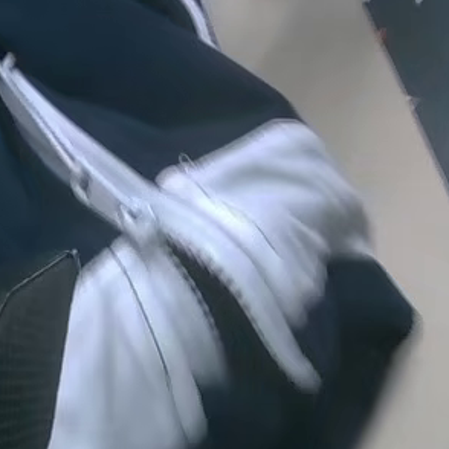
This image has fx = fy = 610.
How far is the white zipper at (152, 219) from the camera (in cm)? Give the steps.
Physical span ≈ 1.7 cm
Opposite edges: (134, 241), (173, 196)
Span in pixels = √((173 − 134)² + (241 − 196)²) = 60 px
Distance from the camera = focal length × physical span ÷ span in pixels = 610 × 1.7 ÷ 60 = 17.3 cm
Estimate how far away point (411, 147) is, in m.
0.264
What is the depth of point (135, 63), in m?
0.214
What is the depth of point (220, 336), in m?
0.155
